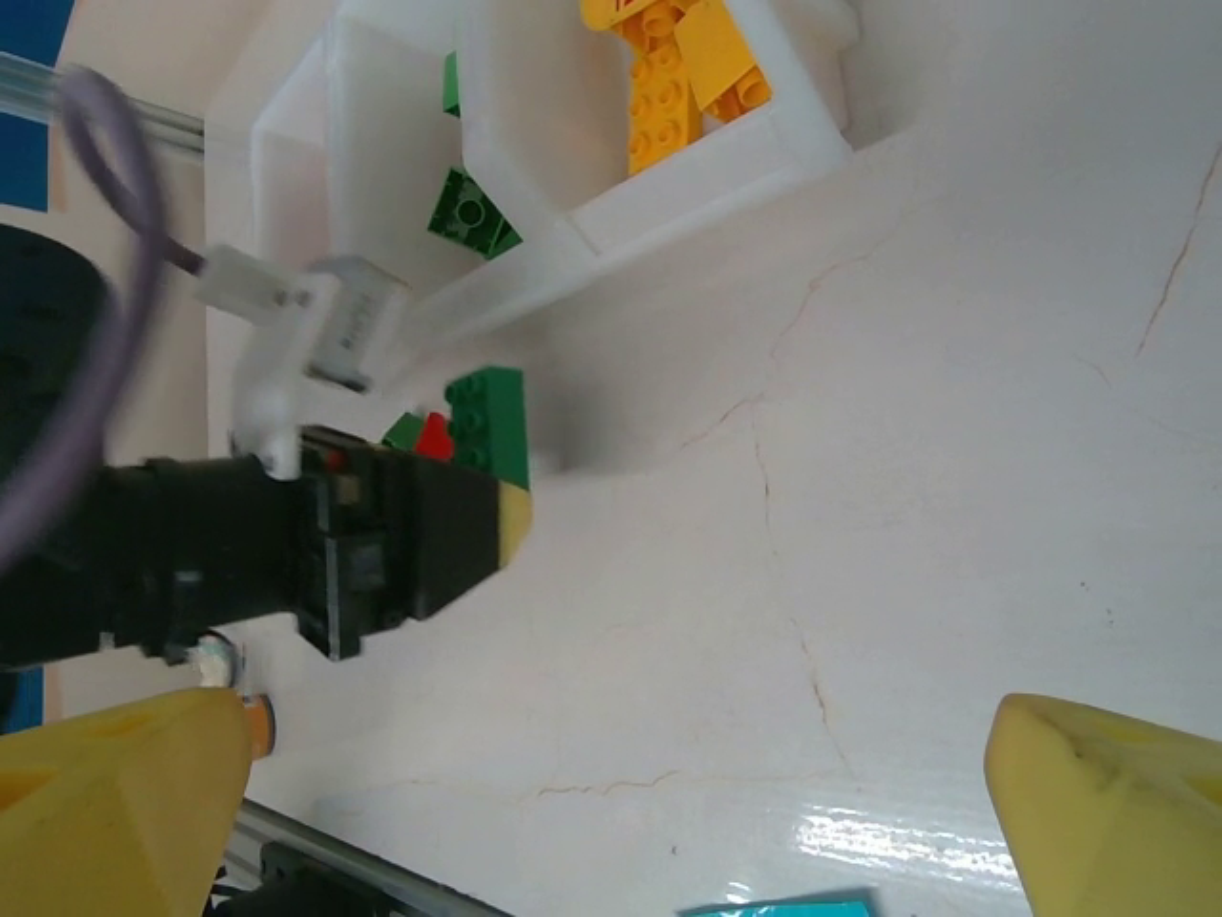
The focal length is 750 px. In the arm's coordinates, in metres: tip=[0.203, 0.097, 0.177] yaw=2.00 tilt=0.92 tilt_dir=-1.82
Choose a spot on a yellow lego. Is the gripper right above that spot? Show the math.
Yellow lego: pixel (663, 115)
Going straight down, the gripper lands at: (1038, 602)
Error right in the picture ≈ -0.128 m
Error up in the picture ≈ 0.183 m
Picture right, in the arm's axes = (cos(yaw), sin(yaw)) = (cos(2.00), sin(2.00)) = (-0.416, 0.909)
Picture up, in the arm's axes = (-sin(yaw), cos(yaw)) = (-0.909, -0.416)
Move = error right * picture right + error up * picture up = -0.128 * (-0.416, 0.909) + 0.183 * (-0.909, -0.416) = (-0.113, -0.192) m
Goal = tip + move = (0.203, 0.097) + (-0.113, -0.192) = (0.090, -0.095) m
Distance to move = sqrt((-0.113)^2 + (-0.192)^2) = 0.223 m
Lined up (within 0.02 m)? 0.223 >= 0.02, so no
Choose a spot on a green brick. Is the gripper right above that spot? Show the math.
Green brick: pixel (485, 400)
Going straight down, the gripper lands at: (1038, 602)
Error right in the picture ≈ -0.197 m
Error up in the picture ≈ 0.070 m
Picture right, in the arm's axes = (cos(yaw), sin(yaw)) = (cos(2.00), sin(2.00)) = (-0.416, 0.909)
Picture up, in the arm's axes = (-sin(yaw), cos(yaw)) = (-0.909, -0.416)
Move = error right * picture right + error up * picture up = -0.197 * (-0.416, 0.909) + 0.070 * (-0.909, -0.416) = (0.018, -0.208) m
Goal = tip + move = (0.203, 0.097) + (0.018, -0.208) = (0.221, -0.111) m
Distance to move = sqrt(0.018^2 + (-0.208)^2) = 0.209 m
Lined up (within 0.02 m)? 0.209 >= 0.02, so no
